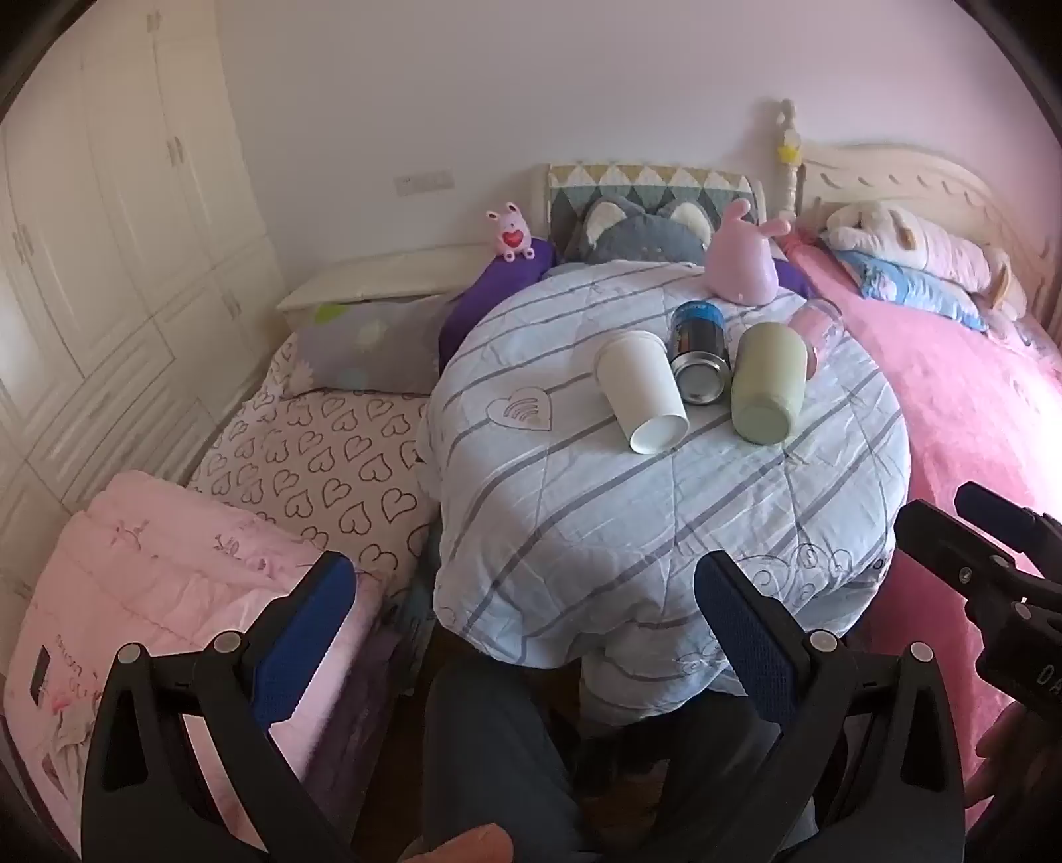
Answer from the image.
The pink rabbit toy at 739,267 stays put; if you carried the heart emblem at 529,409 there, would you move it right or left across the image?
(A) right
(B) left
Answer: A
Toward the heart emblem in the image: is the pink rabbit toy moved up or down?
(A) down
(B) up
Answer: A
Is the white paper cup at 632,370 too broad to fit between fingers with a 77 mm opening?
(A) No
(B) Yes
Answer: A
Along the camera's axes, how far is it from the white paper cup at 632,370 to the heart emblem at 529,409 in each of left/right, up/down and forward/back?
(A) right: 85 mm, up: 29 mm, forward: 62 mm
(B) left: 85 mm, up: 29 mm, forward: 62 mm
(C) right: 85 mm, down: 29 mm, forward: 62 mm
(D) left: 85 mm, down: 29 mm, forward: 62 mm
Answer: D
